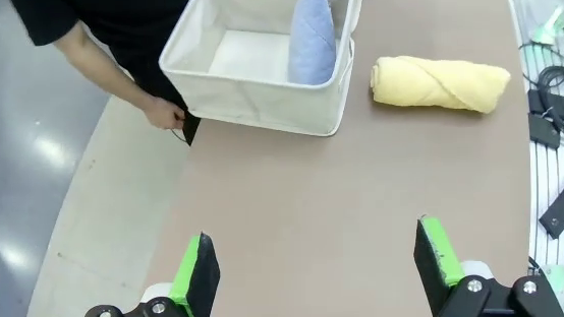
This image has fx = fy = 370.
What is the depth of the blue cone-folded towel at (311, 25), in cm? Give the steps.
Actual span ≈ 6.6 cm
Edge pixels: (291, 25), (333, 25)
Apparent span = 333 - 291 = 42 px
Depth = focal length × actual span / apparent span = 370 × 6.6 / 42 = 58.1 cm
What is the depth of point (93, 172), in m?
1.706
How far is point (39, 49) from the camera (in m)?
2.262
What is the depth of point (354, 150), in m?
0.595
